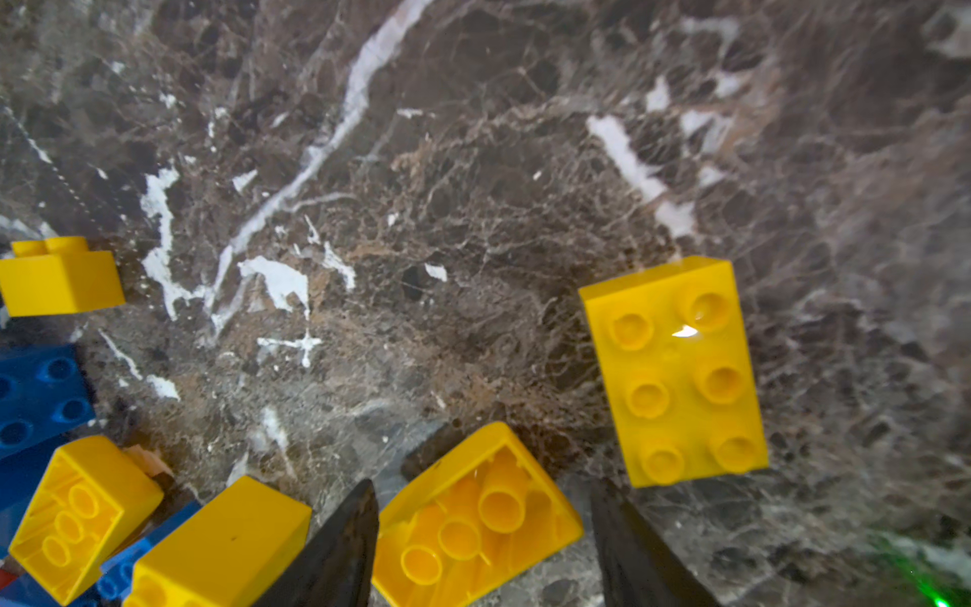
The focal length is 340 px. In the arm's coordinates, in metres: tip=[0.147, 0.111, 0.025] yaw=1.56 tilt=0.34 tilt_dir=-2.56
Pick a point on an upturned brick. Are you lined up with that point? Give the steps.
Upturned brick: pixel (472, 520)
Spot straight below the gripper: (483, 497)
Offset right in the image ≈ -0.004 m
Offset up in the image ≈ -0.008 m
Image right, in the arm's axes = (cos(yaw), sin(yaw)) = (cos(1.56), sin(1.56)) = (0.011, 1.000)
Image up, in the arm's axes = (-sin(yaw), cos(yaw)) = (-1.000, 0.011)
Move = offset right × image right + offset up × image up = -0.004 × (0.011, 1.000) + (-0.008) × (-1.000, 0.011) = (0.008, -0.004) m
Goal = tip + move = (0.147, 0.111) + (0.008, -0.004) = (0.155, 0.107) m
Length of the move = √(0.008² + (-0.004)²) = 0.009 m
Lined up (within 0.02 m)? 0.009 < 0.02, so yes
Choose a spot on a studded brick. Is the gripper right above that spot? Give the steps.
Studded brick: pixel (674, 372)
Spot straight below the gripper: (483, 497)
Offset right in the image ≈ 0.046 m
Offset up in the image ≈ 0.037 m
Image right, in the arm's axes = (cos(yaw), sin(yaw)) = (cos(1.56), sin(1.56)) = (0.011, 1.000)
Image up, in the arm's axes = (-sin(yaw), cos(yaw)) = (-1.000, 0.011)
Move = offset right × image right + offset up × image up = 0.046 × (0.011, 1.000) + 0.037 × (-1.000, 0.011) = (-0.036, 0.046) m
Goal = tip + move = (0.147, 0.111) + (-0.036, 0.046) = (0.111, 0.157) m
Length of the move = √((-0.036)² + 0.046²) = 0.058 m
Lined up (within 0.02 m)? 0.058 ≥ 0.02, so no
